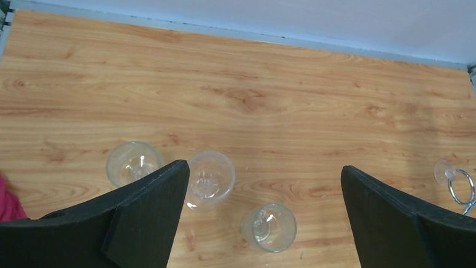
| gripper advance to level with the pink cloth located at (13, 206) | 0.079m. |
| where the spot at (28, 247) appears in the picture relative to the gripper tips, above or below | Below. |
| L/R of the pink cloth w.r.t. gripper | Left. |
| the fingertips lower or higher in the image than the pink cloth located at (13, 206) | Higher. |
